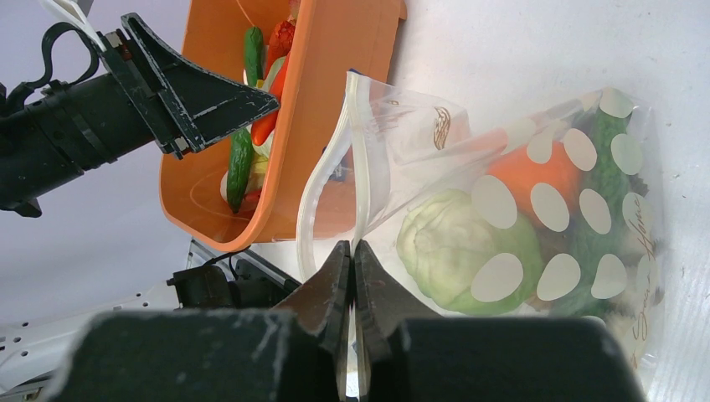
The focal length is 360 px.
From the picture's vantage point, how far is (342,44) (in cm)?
35.8

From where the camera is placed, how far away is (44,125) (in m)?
0.23

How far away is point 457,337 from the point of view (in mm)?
32

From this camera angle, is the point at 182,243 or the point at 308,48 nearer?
the point at 308,48

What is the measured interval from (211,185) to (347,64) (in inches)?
11.56

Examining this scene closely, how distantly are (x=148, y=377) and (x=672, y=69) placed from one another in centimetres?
37.3

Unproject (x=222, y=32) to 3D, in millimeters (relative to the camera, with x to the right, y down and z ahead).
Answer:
(-194, -251, 523)

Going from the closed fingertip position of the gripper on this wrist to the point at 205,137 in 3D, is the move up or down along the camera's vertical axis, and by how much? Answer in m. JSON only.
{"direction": "up", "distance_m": 0.069}

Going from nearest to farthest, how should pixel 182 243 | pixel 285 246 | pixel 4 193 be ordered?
pixel 4 193 < pixel 285 246 < pixel 182 243

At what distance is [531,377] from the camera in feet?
0.10

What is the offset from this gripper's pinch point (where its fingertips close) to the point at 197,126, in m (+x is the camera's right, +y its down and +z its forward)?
(-0.119, -0.077, 0.124)

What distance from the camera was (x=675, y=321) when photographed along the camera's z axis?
0.847ft

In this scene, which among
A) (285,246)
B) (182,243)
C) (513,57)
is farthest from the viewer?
(182,243)

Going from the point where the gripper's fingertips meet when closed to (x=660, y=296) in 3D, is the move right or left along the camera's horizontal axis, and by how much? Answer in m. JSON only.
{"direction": "right", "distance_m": 0.227}

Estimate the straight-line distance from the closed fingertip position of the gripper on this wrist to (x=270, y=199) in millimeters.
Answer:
191

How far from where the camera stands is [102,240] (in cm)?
68.3

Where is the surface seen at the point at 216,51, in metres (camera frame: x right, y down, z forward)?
(-0.202, -0.223, 0.523)

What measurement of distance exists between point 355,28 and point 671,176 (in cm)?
30.3

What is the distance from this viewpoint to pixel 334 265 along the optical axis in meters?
0.11

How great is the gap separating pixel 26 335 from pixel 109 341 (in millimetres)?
512

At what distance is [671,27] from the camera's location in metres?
0.28

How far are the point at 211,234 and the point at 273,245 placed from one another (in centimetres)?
19.4

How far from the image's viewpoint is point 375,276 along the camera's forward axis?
0.10 metres

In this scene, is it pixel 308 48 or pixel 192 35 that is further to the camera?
pixel 192 35

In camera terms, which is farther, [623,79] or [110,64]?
[623,79]

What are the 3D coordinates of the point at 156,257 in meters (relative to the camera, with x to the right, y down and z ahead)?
(-0.416, 0.111, 0.754)

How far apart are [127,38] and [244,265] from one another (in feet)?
1.46
